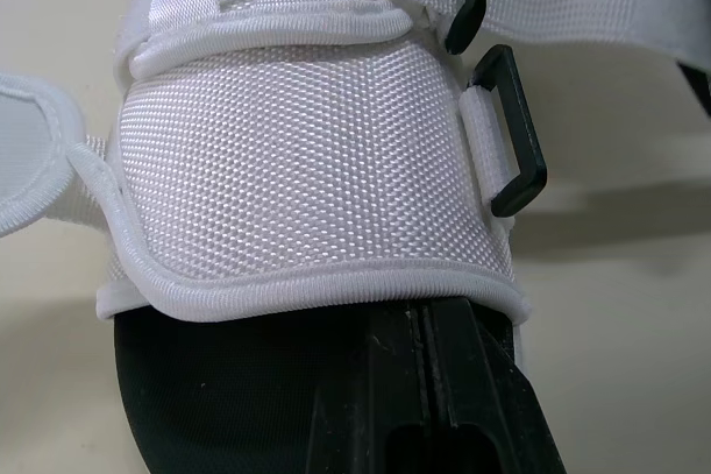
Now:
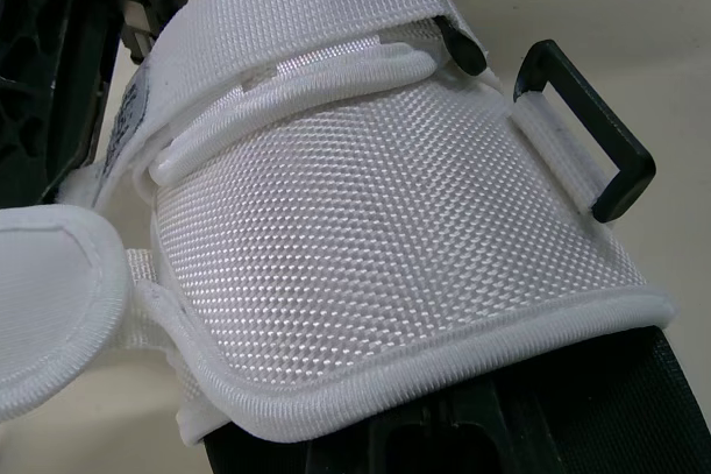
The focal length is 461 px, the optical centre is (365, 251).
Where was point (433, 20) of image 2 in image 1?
moved
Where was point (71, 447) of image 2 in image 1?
out of view
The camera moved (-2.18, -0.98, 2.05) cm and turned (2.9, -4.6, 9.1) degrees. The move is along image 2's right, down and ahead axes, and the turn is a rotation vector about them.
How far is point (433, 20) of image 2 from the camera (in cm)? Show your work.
In image 1: it moved, so can't triangulate
Depth ≈ 8.7 cm
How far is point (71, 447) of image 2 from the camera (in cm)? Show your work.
In image 1: out of view, so can't triangulate
Depth ≈ 13.5 cm
